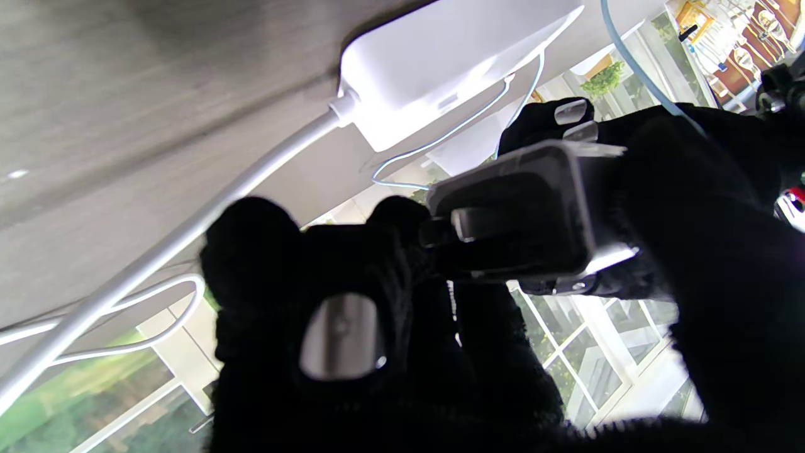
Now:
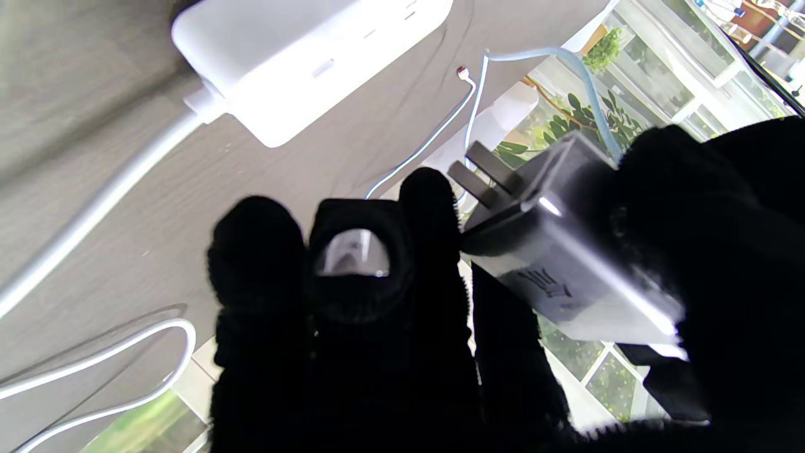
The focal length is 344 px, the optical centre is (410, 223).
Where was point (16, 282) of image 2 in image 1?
[166, 250]
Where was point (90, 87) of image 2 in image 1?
[263, 83]
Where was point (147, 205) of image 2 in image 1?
[233, 176]
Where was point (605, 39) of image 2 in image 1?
[609, 70]
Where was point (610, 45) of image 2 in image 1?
[612, 76]
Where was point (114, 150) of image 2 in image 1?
[243, 131]
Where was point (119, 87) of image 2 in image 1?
[280, 83]
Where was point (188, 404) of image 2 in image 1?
[159, 351]
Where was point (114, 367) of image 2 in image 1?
[116, 310]
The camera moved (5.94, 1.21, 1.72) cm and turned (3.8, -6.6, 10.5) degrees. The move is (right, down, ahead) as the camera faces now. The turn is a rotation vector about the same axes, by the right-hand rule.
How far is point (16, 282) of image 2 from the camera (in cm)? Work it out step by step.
In image 1: (166, 250)
Lens distortion: too large to triangulate
Depth by eye ≈ 10.7 cm
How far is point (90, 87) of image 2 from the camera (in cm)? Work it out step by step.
In image 1: (263, 83)
Lens distortion: small
With the camera's turn undone = (263, 83) rotated by (-3.8, 6.6, -10.5) degrees = (291, 138)
Shift in x = 291 − 90 = 201 px
Pixels from centre = 291 − 410 = -119 px
Depth = (focal length × move right − pixels from centre × move ahead) ÷ shift = (344 × 5.94 − (-119) × 1.72) ÷ 201 = (2043.36 − (-204.68)) ÷ 201 = 2248.04 ÷ 201 = 11.2 cm
